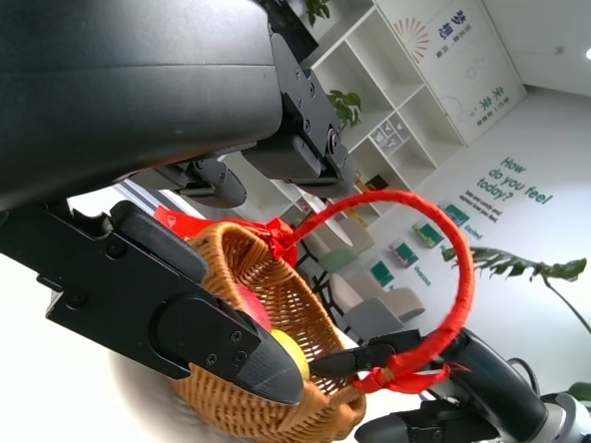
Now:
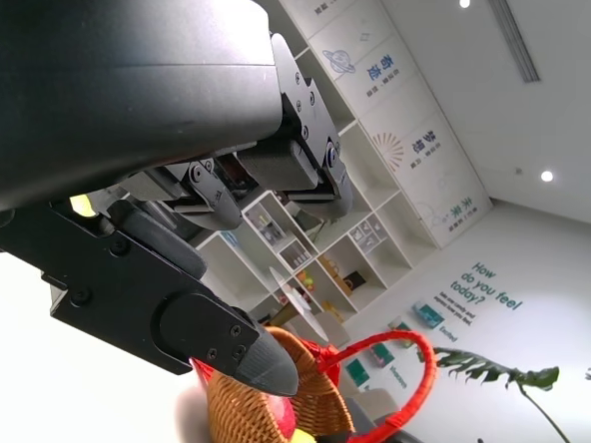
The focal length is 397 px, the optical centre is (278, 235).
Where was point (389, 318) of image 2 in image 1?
[413, 220]
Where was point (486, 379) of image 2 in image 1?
[511, 274]
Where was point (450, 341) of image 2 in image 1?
[475, 239]
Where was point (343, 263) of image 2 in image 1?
[365, 168]
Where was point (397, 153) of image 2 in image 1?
[422, 41]
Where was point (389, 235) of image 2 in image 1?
[413, 135]
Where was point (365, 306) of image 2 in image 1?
[388, 210]
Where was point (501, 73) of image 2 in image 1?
out of view
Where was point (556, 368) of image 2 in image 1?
[584, 260]
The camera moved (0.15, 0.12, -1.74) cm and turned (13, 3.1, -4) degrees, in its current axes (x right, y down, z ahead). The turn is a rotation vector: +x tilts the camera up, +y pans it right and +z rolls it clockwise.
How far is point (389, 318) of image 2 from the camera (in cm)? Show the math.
Match in image 1: (413, 220)
Lens distortion: small
With the camera's turn undone = (413, 220) rotated by (-13, -3.1, 4) degrees = (389, 319)
Parallax in y = 319 - 318 = 1 px, too small to triangulate
Estimated depth ≈ 384.6 cm
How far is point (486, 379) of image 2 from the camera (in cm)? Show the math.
Match in image 1: (511, 274)
Lens distortion: small
With the camera's turn undone = (511, 274) rotated by (-13, -3.1, 4) degrees = (488, 382)
Parallax in y = 382 - 379 = 3 px, too small to triangulate
Estimated depth ≈ 185.3 cm
